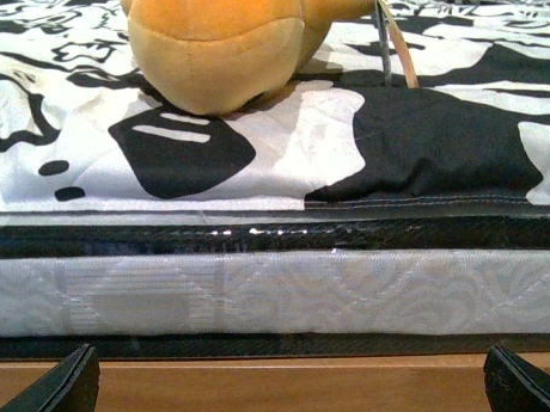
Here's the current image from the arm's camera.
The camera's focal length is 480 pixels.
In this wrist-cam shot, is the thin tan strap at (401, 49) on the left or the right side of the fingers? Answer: right
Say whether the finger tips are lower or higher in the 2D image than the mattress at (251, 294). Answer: lower
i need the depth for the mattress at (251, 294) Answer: 25.6 cm
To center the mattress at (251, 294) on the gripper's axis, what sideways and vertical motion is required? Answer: left: 0.8 cm; down: 7.6 cm
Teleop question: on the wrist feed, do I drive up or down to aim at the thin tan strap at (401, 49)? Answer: up
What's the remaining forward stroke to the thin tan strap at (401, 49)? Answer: 28.6 cm
